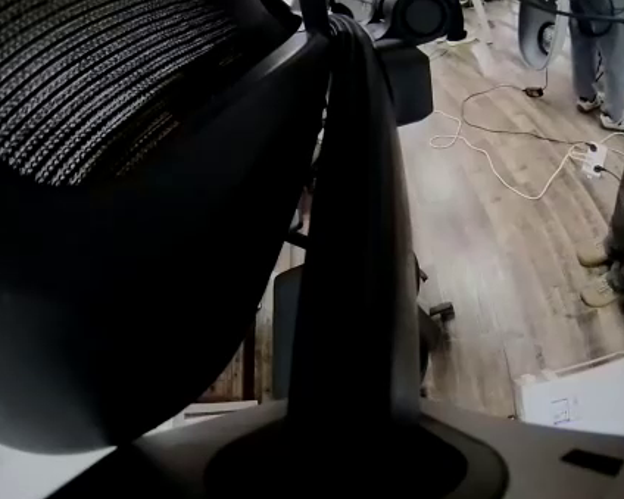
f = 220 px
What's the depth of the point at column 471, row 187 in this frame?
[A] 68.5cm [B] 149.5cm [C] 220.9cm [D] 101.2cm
[D] 101.2cm
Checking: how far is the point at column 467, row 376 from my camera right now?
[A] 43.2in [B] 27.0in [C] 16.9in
[B] 27.0in
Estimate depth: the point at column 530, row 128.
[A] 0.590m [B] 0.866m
[B] 0.866m
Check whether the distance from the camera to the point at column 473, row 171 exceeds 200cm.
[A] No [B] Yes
[A] No
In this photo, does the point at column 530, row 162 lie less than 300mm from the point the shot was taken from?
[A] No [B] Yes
[A] No
